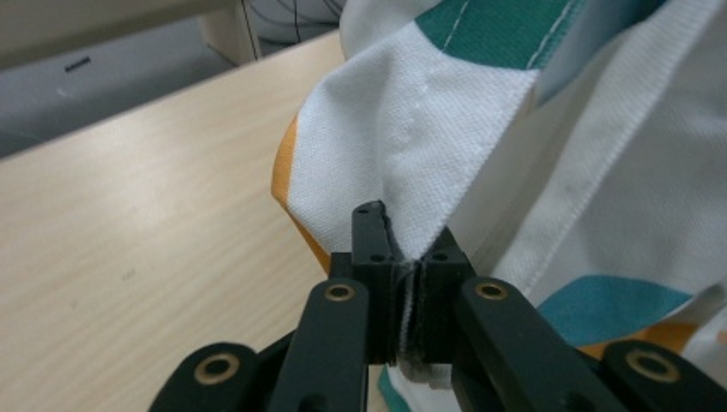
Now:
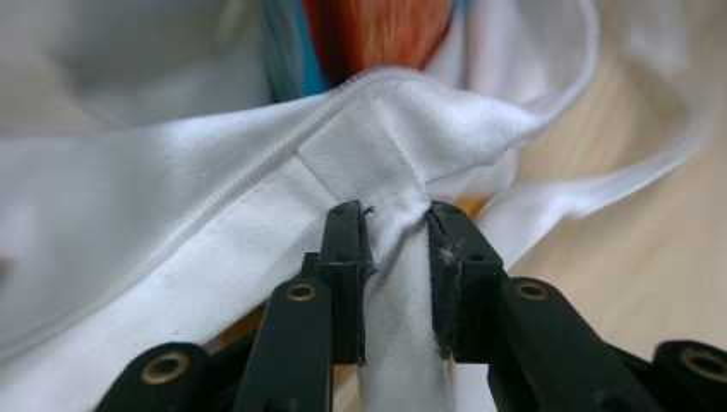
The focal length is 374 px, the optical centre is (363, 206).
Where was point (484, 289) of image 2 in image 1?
on the gripper
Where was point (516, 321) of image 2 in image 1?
on the gripper
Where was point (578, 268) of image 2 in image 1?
out of view
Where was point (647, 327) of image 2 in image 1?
out of view
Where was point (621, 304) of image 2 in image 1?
out of view
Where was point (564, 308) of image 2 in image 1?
on the gripper
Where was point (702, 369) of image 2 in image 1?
on the gripper
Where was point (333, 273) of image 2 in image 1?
on the gripper
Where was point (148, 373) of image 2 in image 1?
on the gripper
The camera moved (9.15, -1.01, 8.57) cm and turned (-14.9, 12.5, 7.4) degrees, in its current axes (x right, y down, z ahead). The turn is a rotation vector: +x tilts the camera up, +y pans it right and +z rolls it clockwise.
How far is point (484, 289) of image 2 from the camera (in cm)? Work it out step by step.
Same point in image 1: it moves with the camera, so can't triangulate
Estimated depth ~ 7.3 cm
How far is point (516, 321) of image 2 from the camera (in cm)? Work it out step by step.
Same point in image 1: it moves with the camera, so can't triangulate
Estimated depth ~ 6.0 cm
